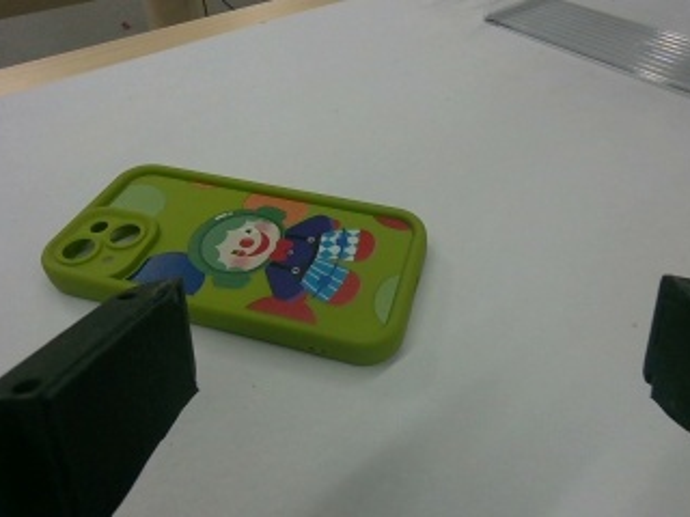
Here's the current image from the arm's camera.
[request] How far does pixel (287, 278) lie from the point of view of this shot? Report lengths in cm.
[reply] 18.9
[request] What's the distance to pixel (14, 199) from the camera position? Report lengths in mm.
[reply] 239
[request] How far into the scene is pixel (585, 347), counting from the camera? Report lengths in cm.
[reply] 17.5
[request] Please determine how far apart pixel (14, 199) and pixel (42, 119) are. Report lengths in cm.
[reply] 7.6
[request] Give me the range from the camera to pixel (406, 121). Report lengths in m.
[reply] 0.287
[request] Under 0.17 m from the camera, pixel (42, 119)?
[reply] No
